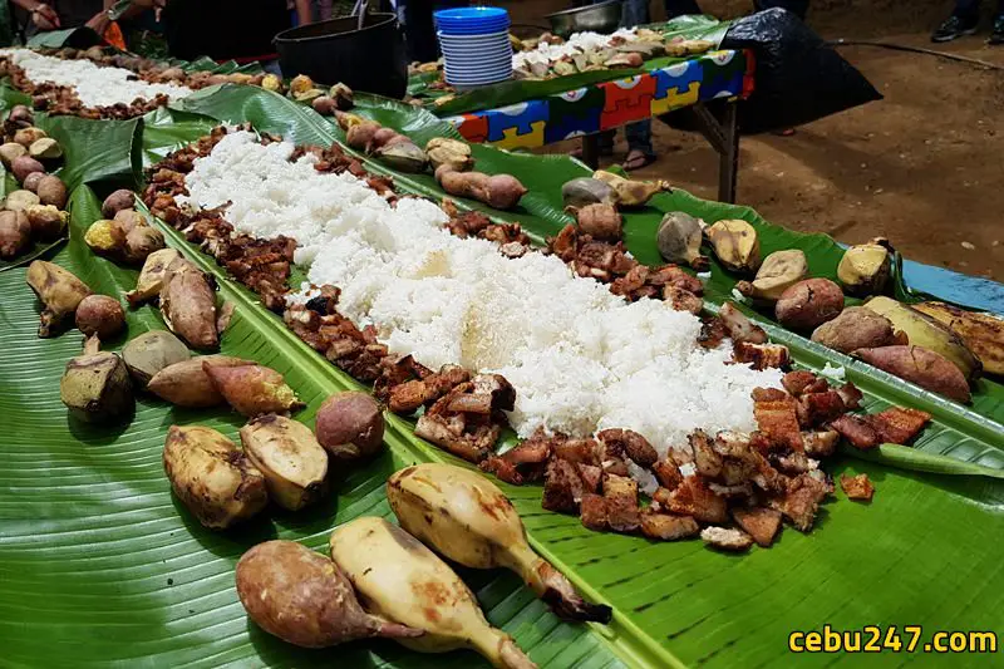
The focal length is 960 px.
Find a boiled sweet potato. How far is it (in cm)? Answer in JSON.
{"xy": [919, 369], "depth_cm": 97.3}
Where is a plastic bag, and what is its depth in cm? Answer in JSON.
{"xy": [787, 75], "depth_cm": 241.9}
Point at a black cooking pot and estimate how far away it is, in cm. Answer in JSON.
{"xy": [348, 54], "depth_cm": 204.5}
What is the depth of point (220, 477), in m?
0.83
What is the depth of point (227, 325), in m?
1.18
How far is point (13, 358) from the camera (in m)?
1.19
